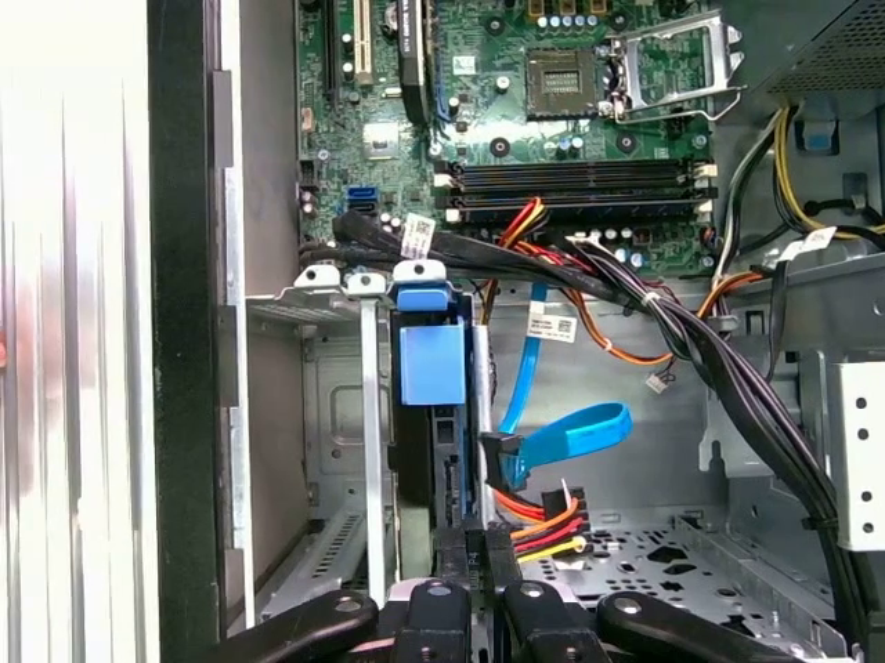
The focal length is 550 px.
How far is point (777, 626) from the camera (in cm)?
20.8
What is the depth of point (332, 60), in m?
0.315
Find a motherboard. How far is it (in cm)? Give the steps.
Location: (450, 111)
Opposite edges: (299, 138), (710, 138)
Apparent span = 710 − 299 = 411 px
Real span ≈ 24.3 cm
Depth = focal length × real span ÷ apparent span = 550 × 24.3 ÷ 411 = 32.5 cm
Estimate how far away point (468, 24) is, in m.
0.327
